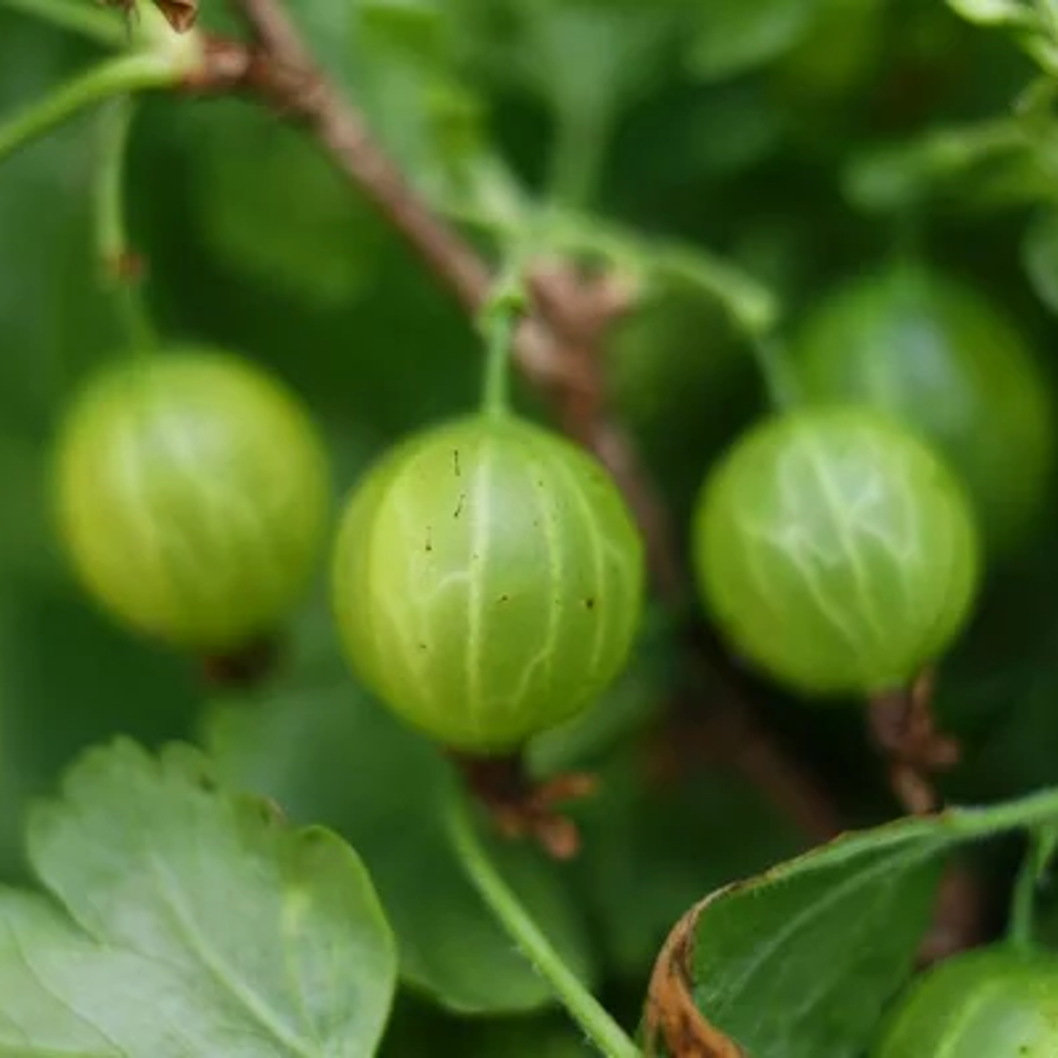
### How wide must the gripper open to fit around the striped gooseberry at pixel [488, 583]? A rough figure will do.
15 millimeters.

